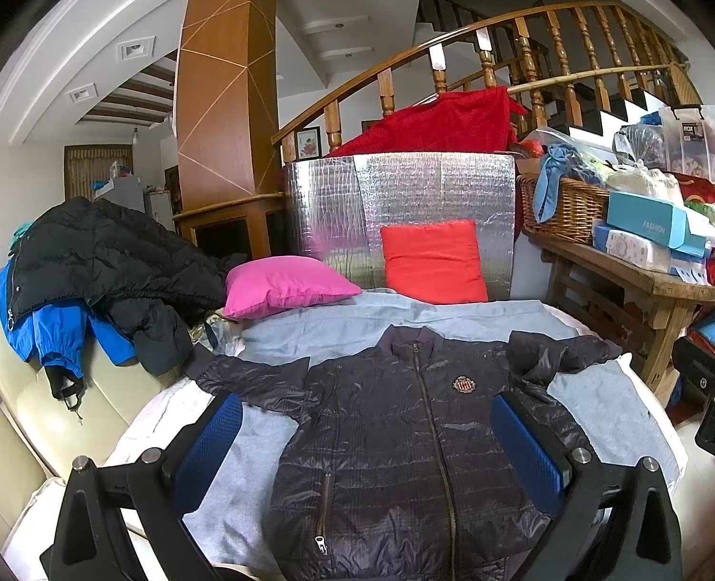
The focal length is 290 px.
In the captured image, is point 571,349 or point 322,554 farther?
point 571,349

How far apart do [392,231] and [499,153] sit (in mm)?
604

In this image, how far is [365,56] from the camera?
10.675 feet

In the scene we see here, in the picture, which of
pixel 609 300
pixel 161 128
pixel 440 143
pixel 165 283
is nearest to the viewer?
pixel 165 283

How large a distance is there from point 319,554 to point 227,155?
127.8 centimetres

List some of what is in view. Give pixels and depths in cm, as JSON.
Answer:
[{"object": "dark jacket", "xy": [404, 439], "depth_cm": 43.8}]

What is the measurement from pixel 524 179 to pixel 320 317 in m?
0.918

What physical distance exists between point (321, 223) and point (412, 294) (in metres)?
0.535

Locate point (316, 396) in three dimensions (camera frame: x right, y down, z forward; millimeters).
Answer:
(-82, 207, 544)

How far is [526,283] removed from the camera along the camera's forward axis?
129.6 centimetres

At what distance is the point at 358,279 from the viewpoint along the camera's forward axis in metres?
1.392

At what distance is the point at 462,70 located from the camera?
9.610ft

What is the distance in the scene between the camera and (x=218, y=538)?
0.277 meters

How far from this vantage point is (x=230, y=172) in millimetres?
1051

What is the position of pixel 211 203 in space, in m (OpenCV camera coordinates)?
(-0.617, -0.377, 1.094)

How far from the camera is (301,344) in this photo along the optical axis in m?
0.847

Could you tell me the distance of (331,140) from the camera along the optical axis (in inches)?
48.38

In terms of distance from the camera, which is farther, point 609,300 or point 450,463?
point 609,300
